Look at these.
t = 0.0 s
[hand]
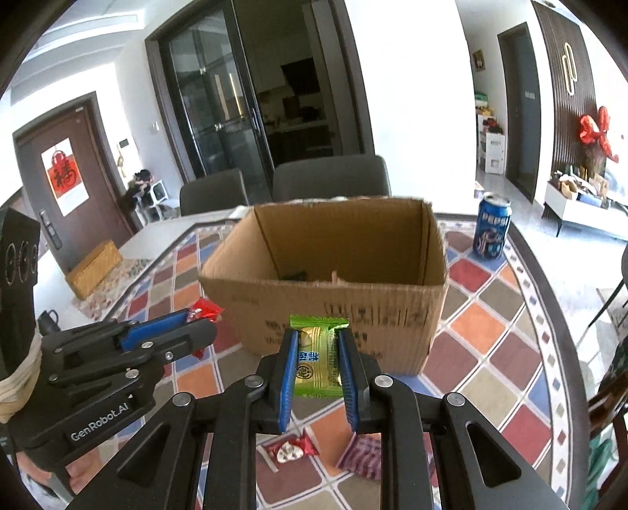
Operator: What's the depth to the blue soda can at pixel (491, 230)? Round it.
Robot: 0.33 m.
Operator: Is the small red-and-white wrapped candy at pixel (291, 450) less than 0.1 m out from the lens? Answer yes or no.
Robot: No.
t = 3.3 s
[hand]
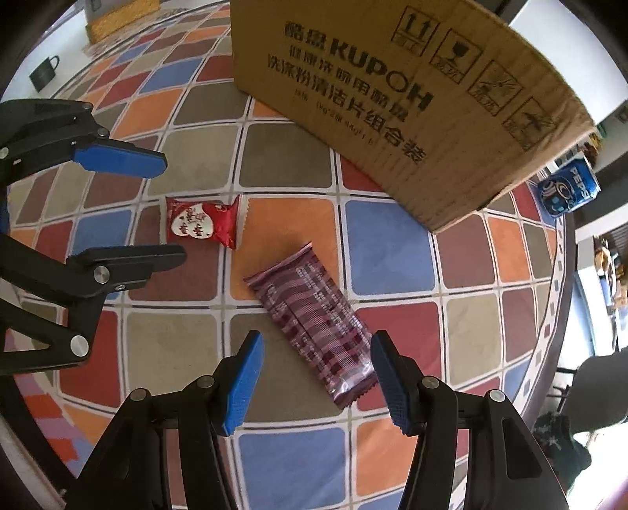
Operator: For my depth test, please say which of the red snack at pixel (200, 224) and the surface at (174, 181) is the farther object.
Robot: The surface at (174, 181).
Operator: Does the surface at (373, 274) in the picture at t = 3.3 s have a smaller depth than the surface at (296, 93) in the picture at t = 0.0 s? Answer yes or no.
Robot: Yes.
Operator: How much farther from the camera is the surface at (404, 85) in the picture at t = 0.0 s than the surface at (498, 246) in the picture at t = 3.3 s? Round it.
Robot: 0.74 m.
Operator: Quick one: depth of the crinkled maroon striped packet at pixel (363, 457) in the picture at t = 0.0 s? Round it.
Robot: 0.18 m.
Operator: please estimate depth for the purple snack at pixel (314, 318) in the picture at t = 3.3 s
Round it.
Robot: 0.14 m.
